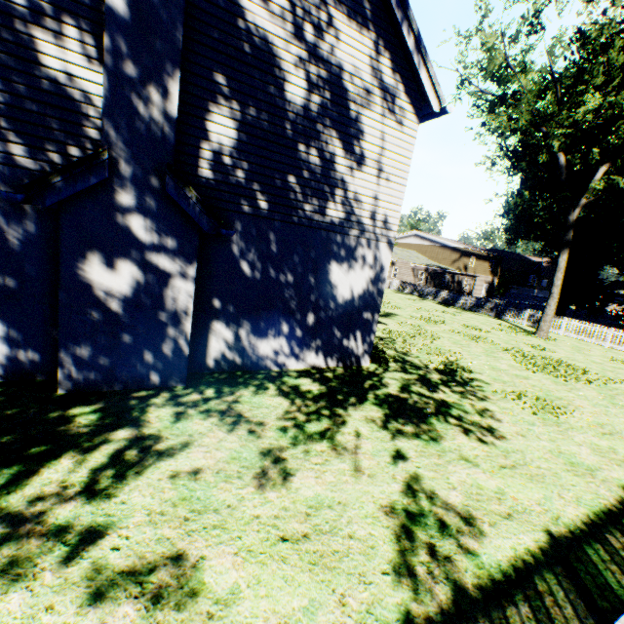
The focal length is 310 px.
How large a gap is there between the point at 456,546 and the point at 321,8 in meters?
9.23

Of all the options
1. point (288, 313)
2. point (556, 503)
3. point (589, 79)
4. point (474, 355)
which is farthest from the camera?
point (589, 79)

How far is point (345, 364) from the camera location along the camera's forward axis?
28.8 feet

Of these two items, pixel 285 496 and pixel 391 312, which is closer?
pixel 285 496

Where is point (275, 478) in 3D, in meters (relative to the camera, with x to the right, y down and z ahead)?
(-0.49, 2.21, 4.15)

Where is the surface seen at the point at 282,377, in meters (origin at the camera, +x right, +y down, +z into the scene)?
(-0.70, 1.55, 7.33)

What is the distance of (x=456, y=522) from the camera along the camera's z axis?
3.92m

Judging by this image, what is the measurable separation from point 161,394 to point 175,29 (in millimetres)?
5955

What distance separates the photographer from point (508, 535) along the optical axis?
3.84m

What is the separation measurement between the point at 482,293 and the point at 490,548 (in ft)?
179

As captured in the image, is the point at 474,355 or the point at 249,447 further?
the point at 474,355

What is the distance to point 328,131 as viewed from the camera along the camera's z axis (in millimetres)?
6887

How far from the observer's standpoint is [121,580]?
8.81 ft

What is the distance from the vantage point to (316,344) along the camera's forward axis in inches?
320

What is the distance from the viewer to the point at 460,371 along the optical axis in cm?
990

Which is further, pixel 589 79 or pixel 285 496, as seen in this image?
pixel 589 79

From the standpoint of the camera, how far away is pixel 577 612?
10.0 ft

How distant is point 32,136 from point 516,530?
346 inches

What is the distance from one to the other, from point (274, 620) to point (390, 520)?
174 centimetres

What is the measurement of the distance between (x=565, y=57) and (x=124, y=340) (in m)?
35.2

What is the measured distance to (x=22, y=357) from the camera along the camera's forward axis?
17.7ft

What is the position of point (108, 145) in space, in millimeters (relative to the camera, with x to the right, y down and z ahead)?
(-3095, -2531, 4750)

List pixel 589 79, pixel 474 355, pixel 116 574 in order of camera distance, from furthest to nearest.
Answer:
pixel 589 79 > pixel 474 355 > pixel 116 574
